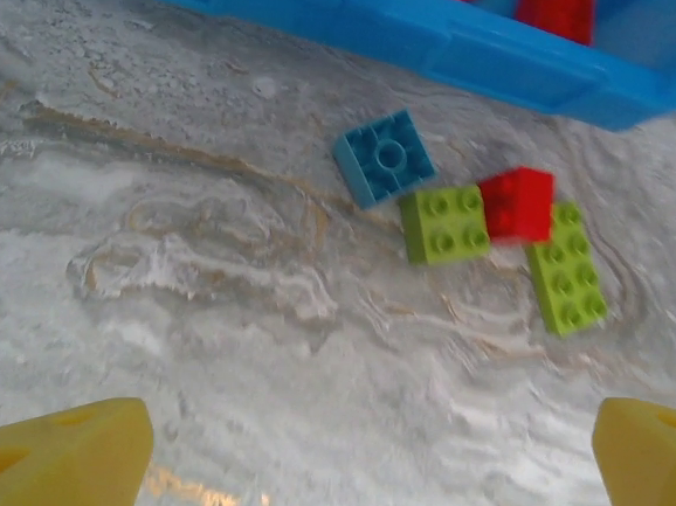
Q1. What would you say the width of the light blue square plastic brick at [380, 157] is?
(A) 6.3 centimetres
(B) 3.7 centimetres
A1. (B) 3.7 centimetres

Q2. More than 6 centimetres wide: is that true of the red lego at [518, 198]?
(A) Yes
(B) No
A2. (B) No

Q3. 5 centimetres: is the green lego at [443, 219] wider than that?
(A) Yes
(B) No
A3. (B) No

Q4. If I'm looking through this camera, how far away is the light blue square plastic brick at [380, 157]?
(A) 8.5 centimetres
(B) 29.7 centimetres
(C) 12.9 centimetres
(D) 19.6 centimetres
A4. (D) 19.6 centimetres

